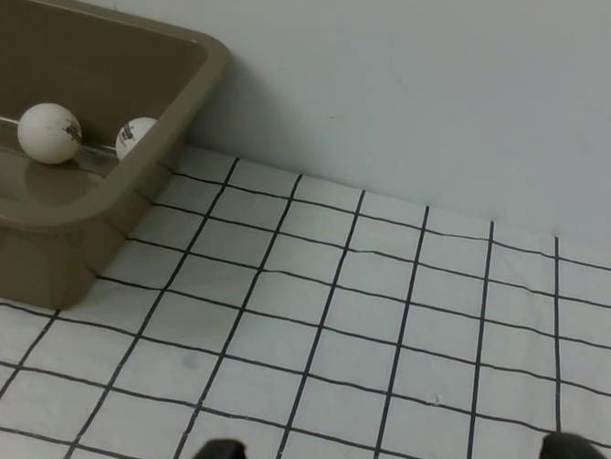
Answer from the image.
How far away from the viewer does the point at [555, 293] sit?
about 21 inches
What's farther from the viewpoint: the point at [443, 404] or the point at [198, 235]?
the point at [198, 235]
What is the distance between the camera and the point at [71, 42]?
about 23 inches
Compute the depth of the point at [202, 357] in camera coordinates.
about 18 inches
